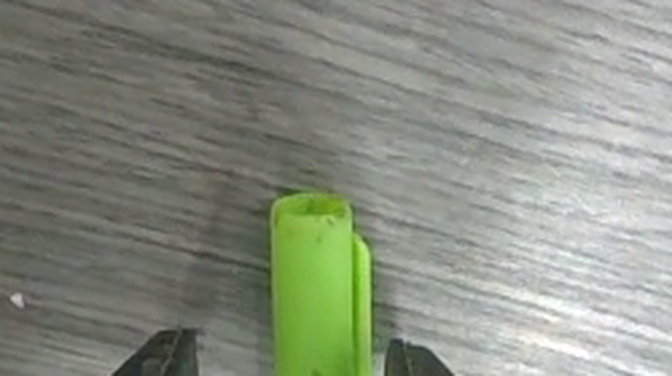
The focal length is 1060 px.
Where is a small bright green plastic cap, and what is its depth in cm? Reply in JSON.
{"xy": [321, 264], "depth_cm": 13.9}
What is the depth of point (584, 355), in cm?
15.8
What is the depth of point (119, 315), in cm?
14.9
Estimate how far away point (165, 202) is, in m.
0.14
